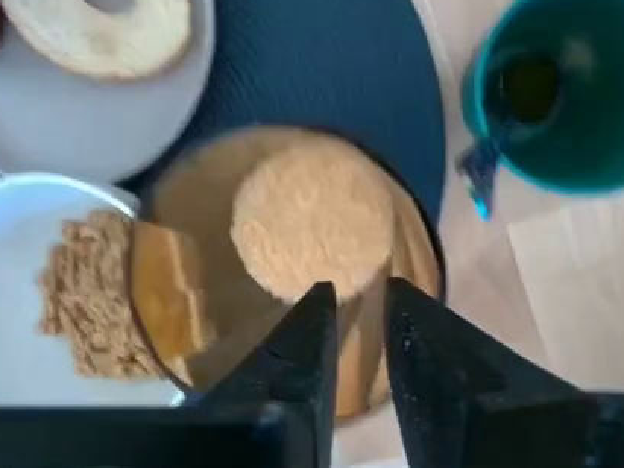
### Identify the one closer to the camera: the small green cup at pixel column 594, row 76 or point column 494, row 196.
small green cup at pixel column 594, row 76

